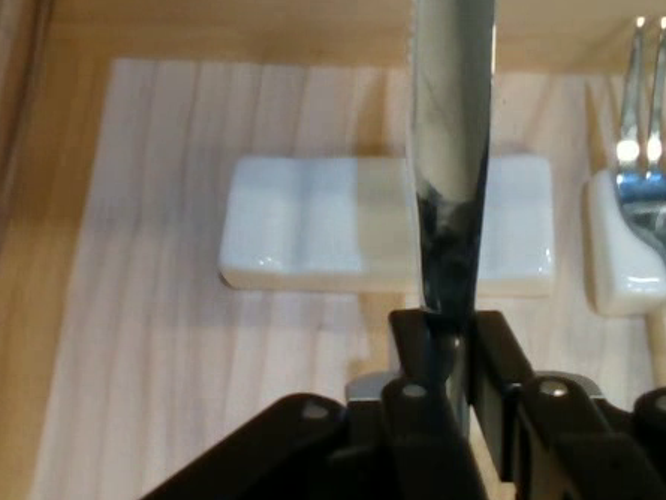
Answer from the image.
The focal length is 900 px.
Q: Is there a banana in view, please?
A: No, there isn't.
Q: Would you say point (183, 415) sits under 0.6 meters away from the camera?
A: yes
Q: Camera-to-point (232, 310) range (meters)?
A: 0.312
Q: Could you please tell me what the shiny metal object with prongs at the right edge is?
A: A fork
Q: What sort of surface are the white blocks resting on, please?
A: A light wooden surface
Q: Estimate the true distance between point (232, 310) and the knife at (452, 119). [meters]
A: 0.164
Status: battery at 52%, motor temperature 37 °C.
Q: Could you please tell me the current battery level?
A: 52%
